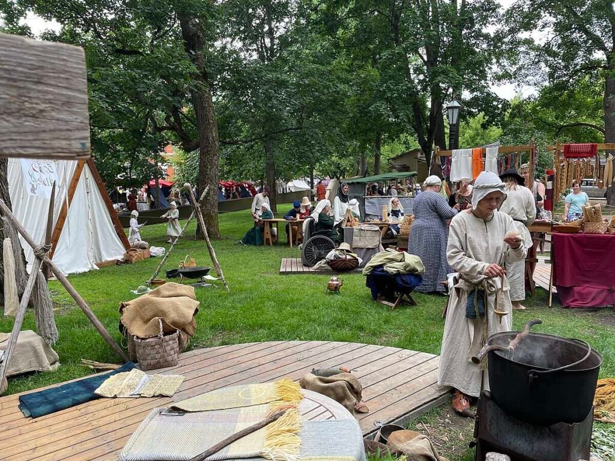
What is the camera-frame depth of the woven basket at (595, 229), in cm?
616.0
